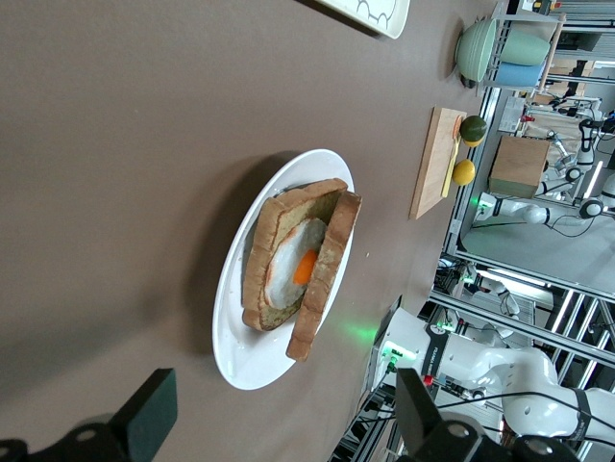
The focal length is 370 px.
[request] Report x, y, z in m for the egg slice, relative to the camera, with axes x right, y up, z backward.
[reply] [-0.017, -0.031, -0.312]
